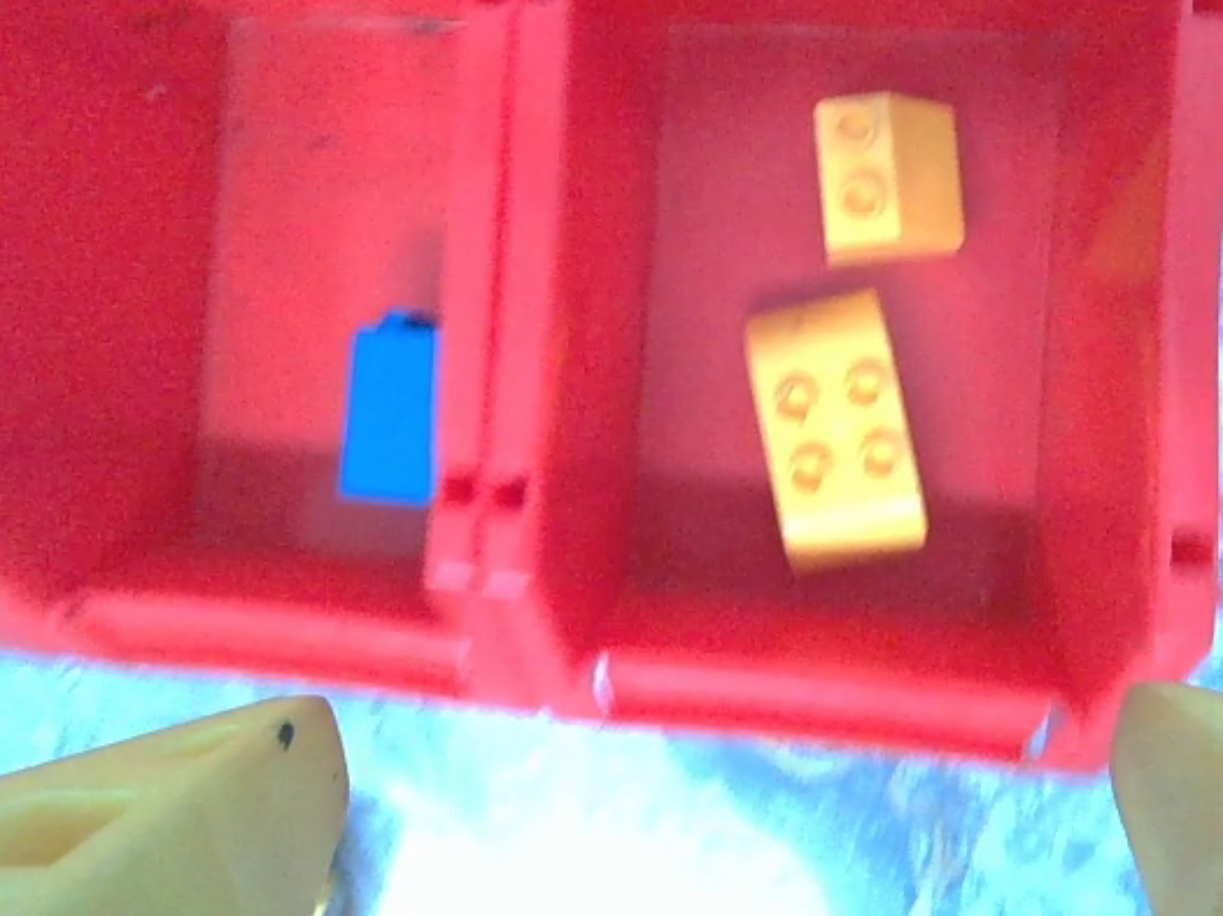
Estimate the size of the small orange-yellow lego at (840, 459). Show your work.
Actual size ~ 6.0 cm
Edge pixels: (809, 304), (860, 558)
Size in pixels = sqrt((860 - 809)**2 + (558 - 304)**2) = 259 px
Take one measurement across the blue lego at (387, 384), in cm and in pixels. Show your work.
Actual size ~ 4.3 cm
Edge pixels: (386, 501), (389, 313)
Size in pixels = sqrt((389 - 386)**2 + (501 - 313)**2) = 188 px
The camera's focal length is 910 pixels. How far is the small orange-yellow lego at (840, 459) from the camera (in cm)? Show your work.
Distance = focal length * actual size / size in pixels = 910 * 6.0 / 259 = 21.1 cm
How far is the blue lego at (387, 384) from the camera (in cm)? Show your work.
Distance = focal length * actual size / size in pixels = 910 * 4.3 / 188 = 20.8 cm
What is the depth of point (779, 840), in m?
0.230
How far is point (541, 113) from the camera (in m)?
0.156
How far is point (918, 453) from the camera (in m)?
0.223
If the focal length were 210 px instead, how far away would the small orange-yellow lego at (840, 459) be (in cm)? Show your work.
Distance = focal length * actual size / size in pixels = 210 * 6.0 / 259 = 4.9 cm
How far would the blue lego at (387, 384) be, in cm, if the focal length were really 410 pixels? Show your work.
Distance = focal length * actual size / size in pixels = 410 * 4.3 / 188 = 9.4 cm
